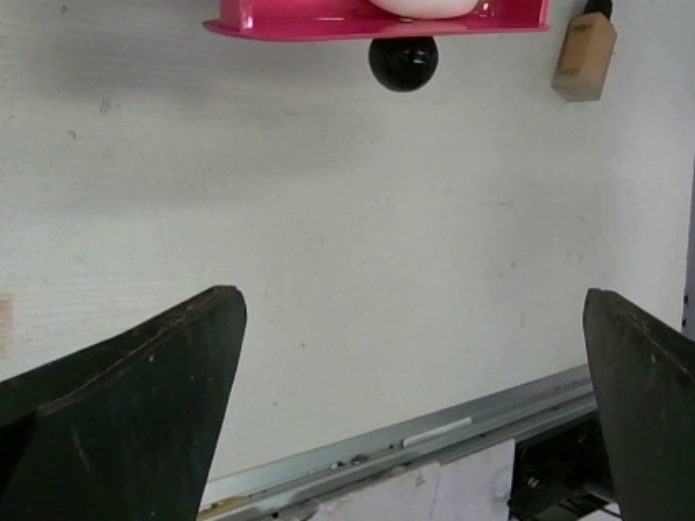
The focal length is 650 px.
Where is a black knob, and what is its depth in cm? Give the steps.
Position in the image: (402, 62)
Endpoints: (370, 67), (437, 63)
Apparent size = √((437 - 370)² + (67 - 63)²) = 67 px
True size ≈ 2.9 cm
Depth = focal length · true size / apparent size = 650 · 2.9 / 67 = 28.1 cm
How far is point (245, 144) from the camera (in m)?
0.36
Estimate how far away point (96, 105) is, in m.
0.30
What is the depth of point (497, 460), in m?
0.54
